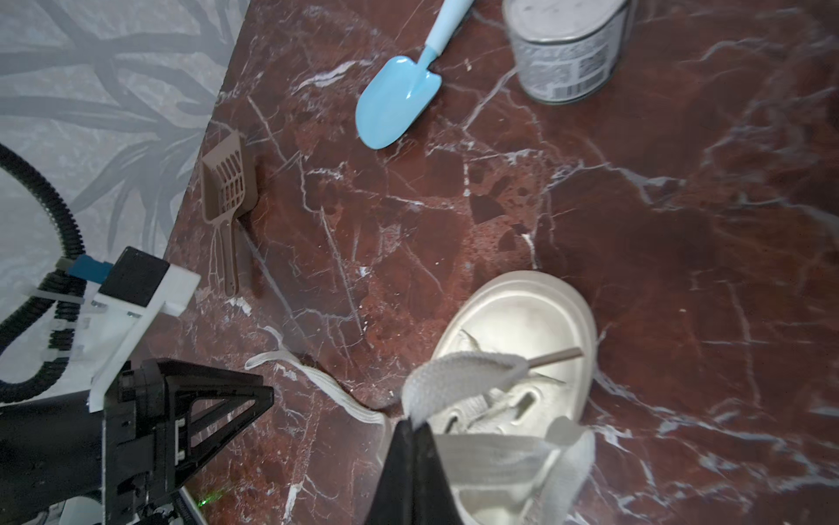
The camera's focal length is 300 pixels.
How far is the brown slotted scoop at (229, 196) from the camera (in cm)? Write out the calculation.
Physical span ≈ 19.6 cm
Edge pixels: (226, 138), (235, 294)
Apparent span = sqrt((235 - 226)^2 + (294 - 138)^2) = 156 px
Depth = focal length * physical span / apparent span = 300 * 19.6 / 156 = 37.7 cm
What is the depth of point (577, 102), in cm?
22.4
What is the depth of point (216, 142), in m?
0.445
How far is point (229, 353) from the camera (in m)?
0.373
